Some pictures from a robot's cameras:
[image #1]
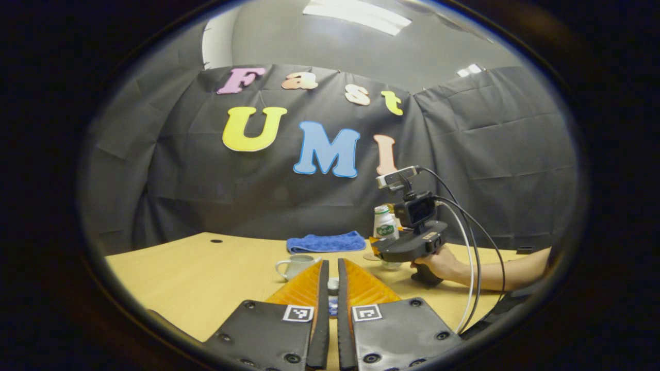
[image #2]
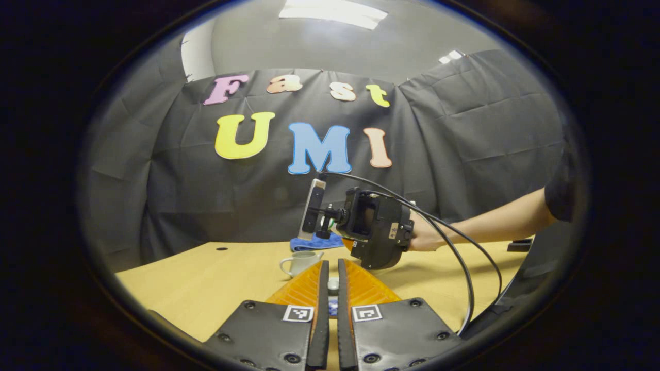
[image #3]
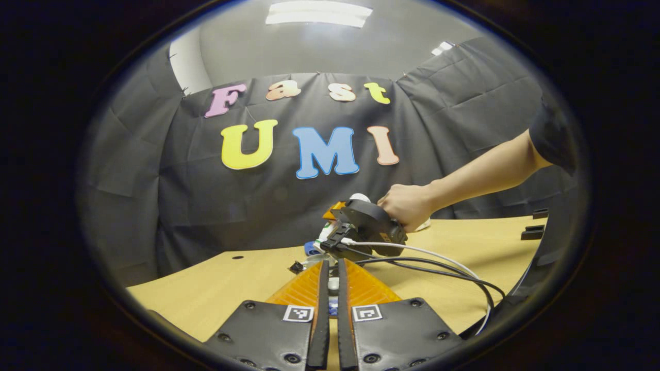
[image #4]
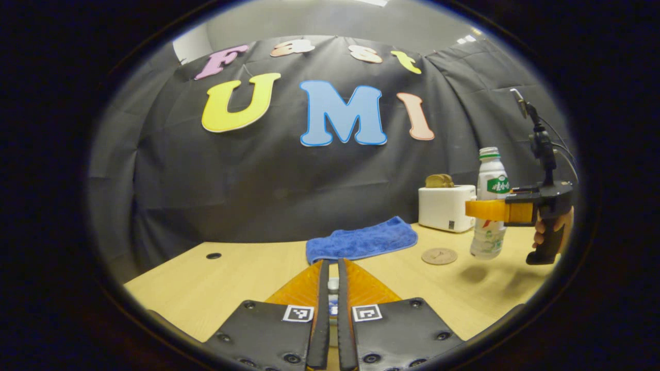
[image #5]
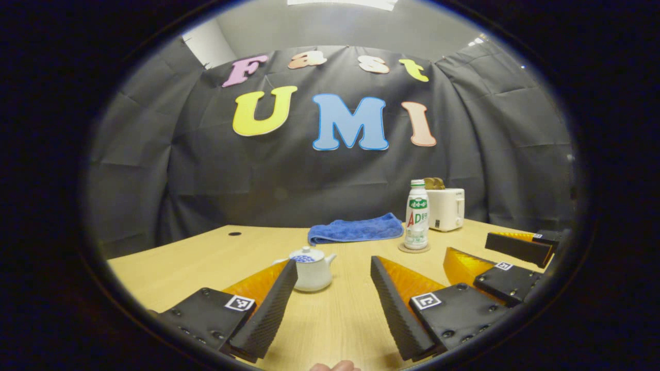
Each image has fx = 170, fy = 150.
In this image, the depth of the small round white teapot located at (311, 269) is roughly 24.4 cm.
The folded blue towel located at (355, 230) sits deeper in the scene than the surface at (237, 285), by 50.7 cm.
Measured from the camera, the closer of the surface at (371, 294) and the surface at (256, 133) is the surface at (371, 294).
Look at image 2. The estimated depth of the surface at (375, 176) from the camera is 100.8 cm.
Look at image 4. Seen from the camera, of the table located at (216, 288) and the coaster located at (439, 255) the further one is the coaster.
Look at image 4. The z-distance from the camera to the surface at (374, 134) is 63.4 cm.
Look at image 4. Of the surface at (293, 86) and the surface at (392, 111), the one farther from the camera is the surface at (392, 111).
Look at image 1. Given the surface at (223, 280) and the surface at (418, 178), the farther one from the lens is the surface at (418, 178).
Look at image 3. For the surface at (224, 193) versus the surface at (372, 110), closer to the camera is the surface at (224, 193).
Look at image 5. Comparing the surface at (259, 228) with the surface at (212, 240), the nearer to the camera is the surface at (212, 240).
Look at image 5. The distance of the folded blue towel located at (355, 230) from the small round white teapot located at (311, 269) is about 36.1 cm.
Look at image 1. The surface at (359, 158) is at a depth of 95.8 cm.
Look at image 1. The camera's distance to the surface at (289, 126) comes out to 86.1 cm.
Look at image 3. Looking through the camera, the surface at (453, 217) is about 76.8 cm away.
